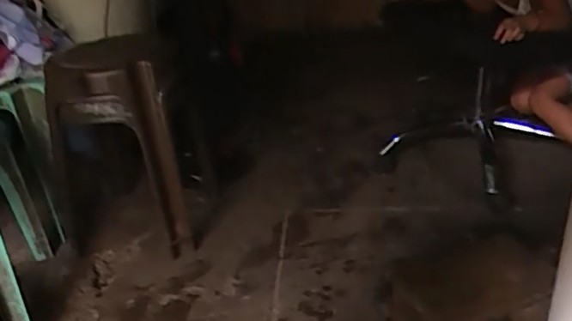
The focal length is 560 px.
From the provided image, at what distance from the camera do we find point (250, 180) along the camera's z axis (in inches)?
62.30

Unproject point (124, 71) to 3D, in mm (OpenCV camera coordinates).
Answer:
(-324, -178, 1121)

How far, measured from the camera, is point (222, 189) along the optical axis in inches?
62.10

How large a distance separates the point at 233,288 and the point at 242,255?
6.11 inches

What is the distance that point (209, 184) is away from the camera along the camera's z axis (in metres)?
1.59

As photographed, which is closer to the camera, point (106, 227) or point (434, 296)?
point (434, 296)

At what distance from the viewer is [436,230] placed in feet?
4.57

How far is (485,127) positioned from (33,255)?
4.193 ft

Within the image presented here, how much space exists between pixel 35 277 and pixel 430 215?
3.225 ft

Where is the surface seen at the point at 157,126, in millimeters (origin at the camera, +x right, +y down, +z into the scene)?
(-266, -70, 1158)

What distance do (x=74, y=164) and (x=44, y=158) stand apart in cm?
34.8

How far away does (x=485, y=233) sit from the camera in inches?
51.13

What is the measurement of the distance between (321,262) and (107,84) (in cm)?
61.4

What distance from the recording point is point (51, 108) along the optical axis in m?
1.20

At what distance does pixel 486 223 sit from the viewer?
4.410 ft

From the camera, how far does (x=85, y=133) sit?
1612mm

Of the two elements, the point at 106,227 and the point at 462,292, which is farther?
the point at 106,227

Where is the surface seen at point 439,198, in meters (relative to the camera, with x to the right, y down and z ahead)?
(0.405, 0.101, 1.478)

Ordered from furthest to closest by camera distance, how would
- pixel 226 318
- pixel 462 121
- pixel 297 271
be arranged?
pixel 462 121 → pixel 297 271 → pixel 226 318

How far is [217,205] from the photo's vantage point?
1.57m

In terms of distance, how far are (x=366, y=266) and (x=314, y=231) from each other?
0.654 ft

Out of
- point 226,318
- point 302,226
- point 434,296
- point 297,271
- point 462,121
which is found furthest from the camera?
point 462,121

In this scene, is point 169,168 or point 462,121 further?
point 462,121
